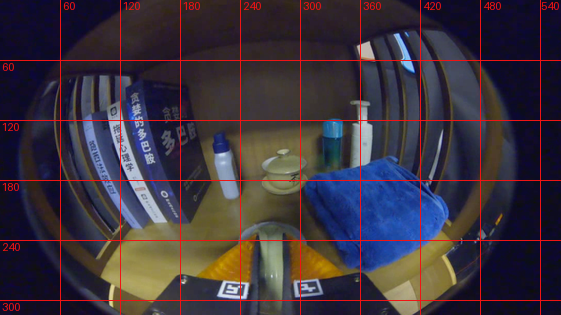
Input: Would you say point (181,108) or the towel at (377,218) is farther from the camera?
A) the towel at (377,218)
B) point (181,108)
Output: B
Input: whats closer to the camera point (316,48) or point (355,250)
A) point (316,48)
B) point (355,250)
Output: B
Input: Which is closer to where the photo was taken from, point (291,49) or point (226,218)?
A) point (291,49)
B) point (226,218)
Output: B
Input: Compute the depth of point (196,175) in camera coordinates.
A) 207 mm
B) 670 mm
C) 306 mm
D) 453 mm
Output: C
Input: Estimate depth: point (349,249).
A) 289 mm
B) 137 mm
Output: B
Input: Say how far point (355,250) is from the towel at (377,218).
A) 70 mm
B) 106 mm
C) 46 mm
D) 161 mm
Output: C
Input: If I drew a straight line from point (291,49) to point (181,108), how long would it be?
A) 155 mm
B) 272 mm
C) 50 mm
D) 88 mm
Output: B
